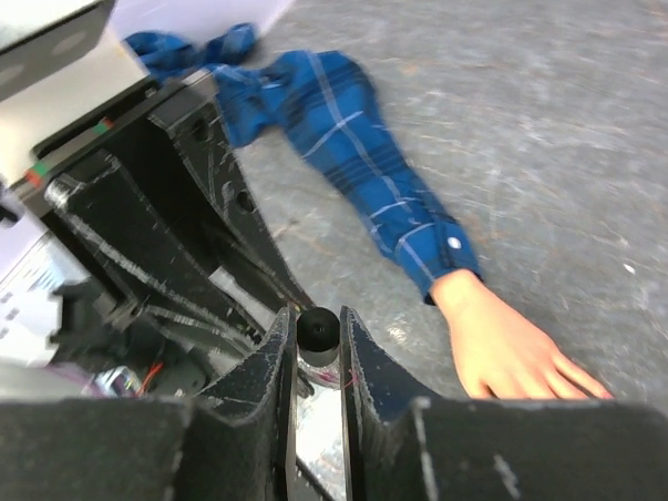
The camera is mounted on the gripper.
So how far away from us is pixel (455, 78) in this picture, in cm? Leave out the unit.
54
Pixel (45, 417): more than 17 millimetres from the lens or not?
Yes
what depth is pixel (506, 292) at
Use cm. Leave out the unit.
43
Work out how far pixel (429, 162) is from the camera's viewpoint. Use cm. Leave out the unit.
51
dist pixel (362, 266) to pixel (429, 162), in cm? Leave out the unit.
15
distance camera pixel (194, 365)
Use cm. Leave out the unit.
50
